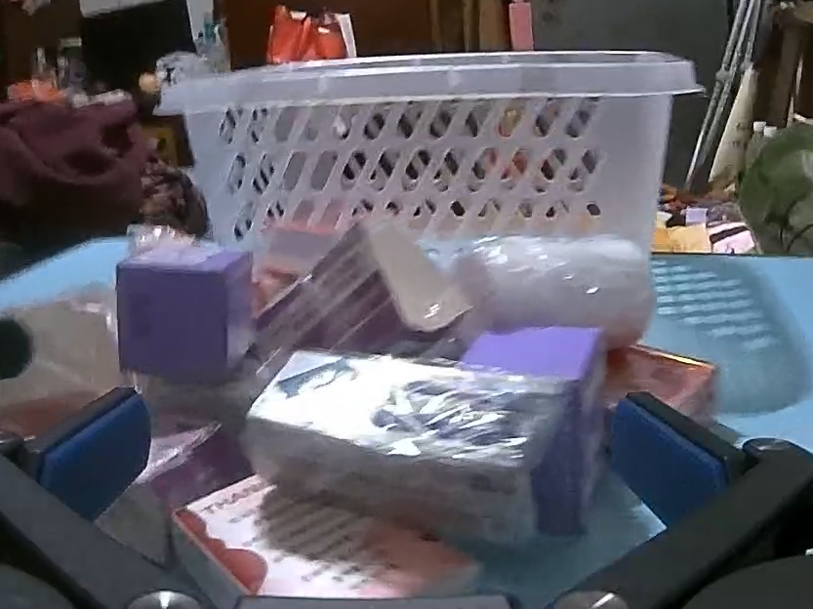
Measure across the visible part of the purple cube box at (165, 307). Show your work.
Real size ≈ 4.7 cm
Edges: (116, 303), (253, 315)
Size in the image = √((253 - 116)² + (315 - 303)²) = 138 px
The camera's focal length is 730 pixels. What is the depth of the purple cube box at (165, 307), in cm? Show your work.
Distance = focal length × real size / size in the image = 730 × 4.7 / 138 = 24.9 cm
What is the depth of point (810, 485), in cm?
7.5
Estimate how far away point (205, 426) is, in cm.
21.7
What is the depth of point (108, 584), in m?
0.06
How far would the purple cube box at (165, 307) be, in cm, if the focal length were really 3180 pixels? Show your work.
Distance = focal length × real size / size in the image = 3180 × 4.7 / 138 = 108.3 cm
